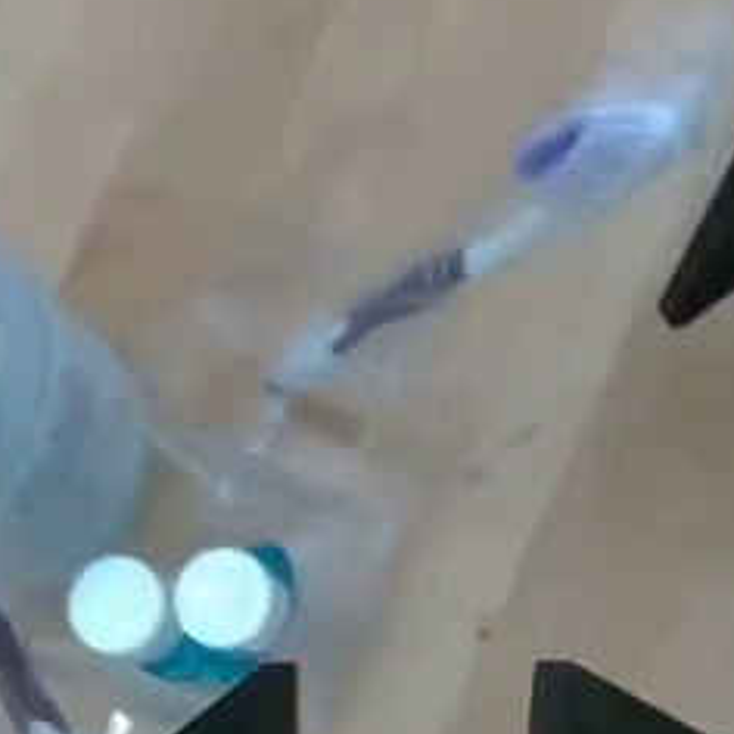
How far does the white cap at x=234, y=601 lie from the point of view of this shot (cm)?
22.1
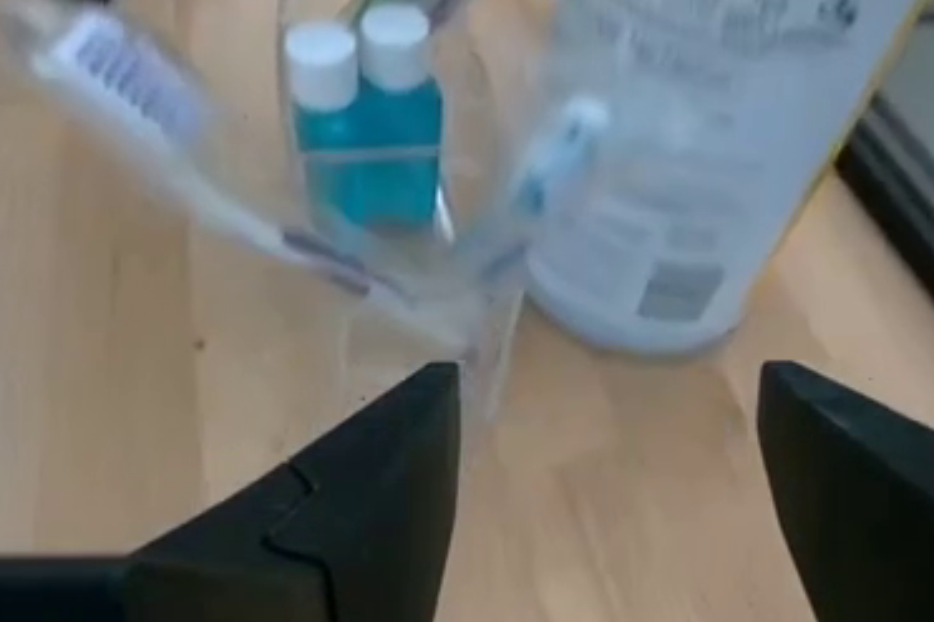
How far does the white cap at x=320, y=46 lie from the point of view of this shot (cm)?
25.5
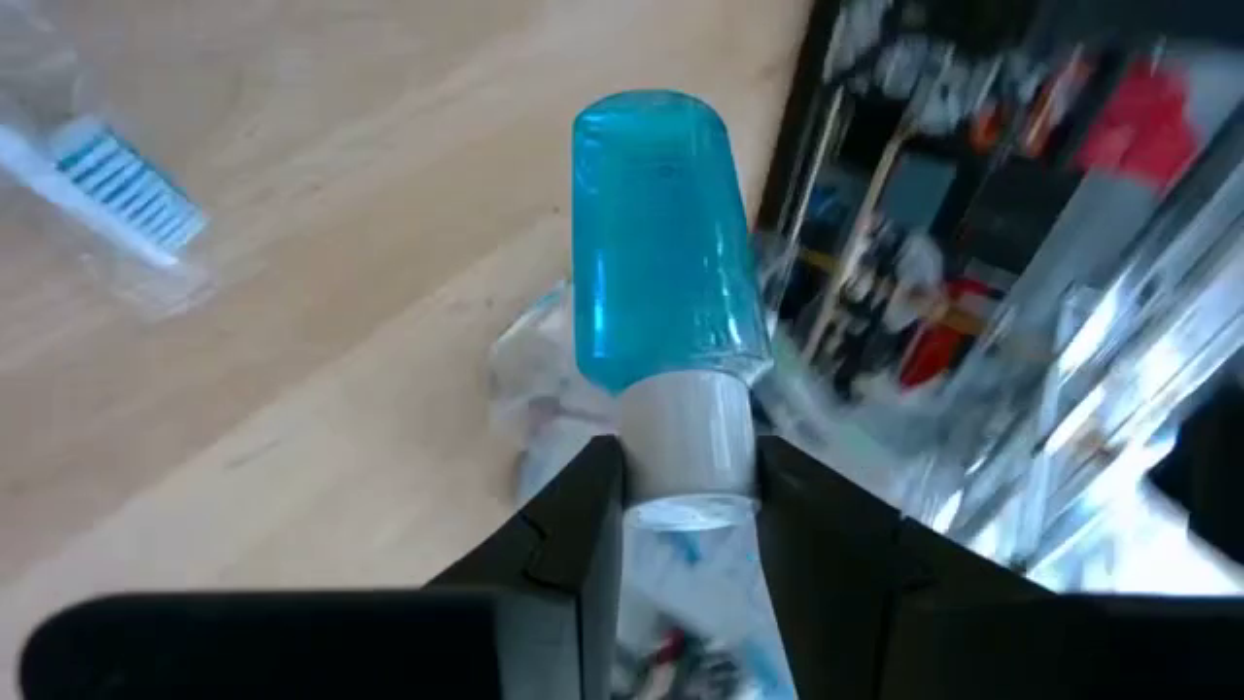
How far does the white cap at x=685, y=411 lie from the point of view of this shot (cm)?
9.9
